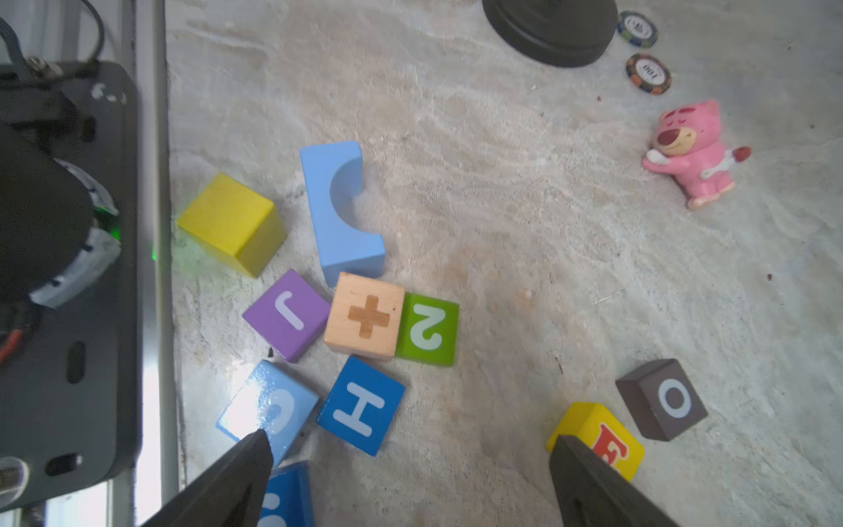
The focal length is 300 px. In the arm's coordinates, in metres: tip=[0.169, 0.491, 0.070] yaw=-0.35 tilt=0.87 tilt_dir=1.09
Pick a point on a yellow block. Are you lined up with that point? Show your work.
Yellow block: at (598, 439)
Where the gripper would land if lowered straight down: (394, 433)
Gap right in the image ≈ 0.092 m
Gap up in the image ≈ -0.001 m
Image right, in the arm's axes = (cos(yaw), sin(yaw)) = (cos(-0.35), sin(-0.35)) = (0.939, -0.343)
Image up, in the arm's axes = (-sin(yaw), cos(yaw)) = (0.343, 0.939)
Move = gap right × image right + gap up × image up = 0.092 × (0.939, -0.343) + (-0.001) × (0.343, 0.939) = (0.086, -0.032) m
Target = tip + move = (0.169, 0.491) + (0.086, -0.032) = (0.255, 0.459) m
Length of the move = √(0.086² + (-0.032)²) = 0.092 m
Lined up (within 0.02 m)? 0.092 ≥ 0.02, so no
